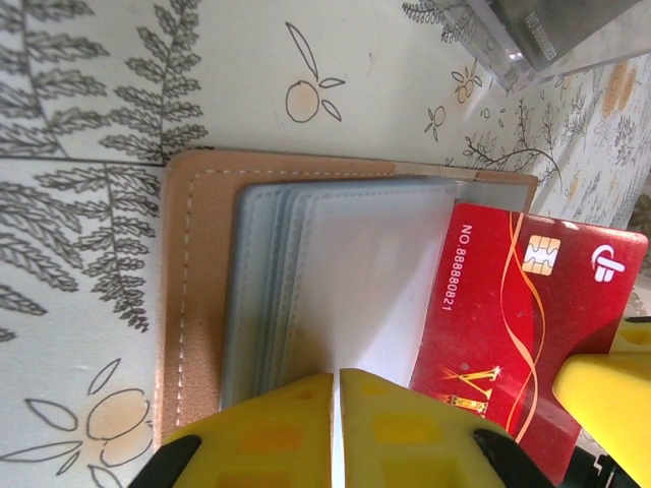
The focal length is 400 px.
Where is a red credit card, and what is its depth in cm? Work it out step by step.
Position in the image: (532, 290)
Endpoints: (431, 298), (579, 352)
Apparent size = √((579 − 431)² + (352 − 298)²) = 158 px
True size ≈ 4.5 cm
Distance = focal length × true size / apparent size = 400 × 4.5 / 158 = 11.4 cm
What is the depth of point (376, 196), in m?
0.089
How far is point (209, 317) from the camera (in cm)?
7.1
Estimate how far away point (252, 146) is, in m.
0.072
